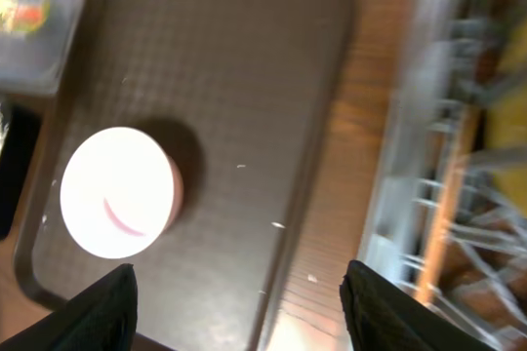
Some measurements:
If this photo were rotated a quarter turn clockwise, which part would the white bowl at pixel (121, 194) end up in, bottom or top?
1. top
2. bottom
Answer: 1
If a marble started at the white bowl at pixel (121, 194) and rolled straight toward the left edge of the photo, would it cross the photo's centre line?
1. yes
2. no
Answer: 2
